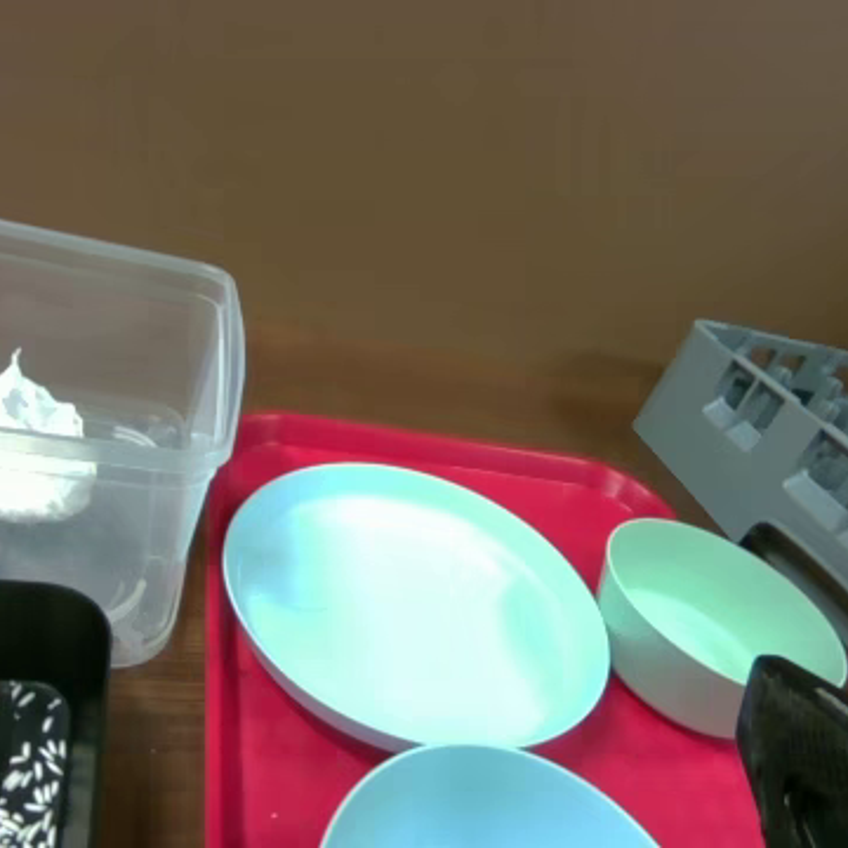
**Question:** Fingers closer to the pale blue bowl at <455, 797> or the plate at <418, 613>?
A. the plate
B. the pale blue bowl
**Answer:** B. the pale blue bowl

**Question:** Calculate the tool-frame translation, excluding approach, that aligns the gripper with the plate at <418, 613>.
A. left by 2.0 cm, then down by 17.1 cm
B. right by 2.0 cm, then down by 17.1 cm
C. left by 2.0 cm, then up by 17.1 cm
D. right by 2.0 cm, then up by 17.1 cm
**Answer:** B. right by 2.0 cm, then down by 17.1 cm

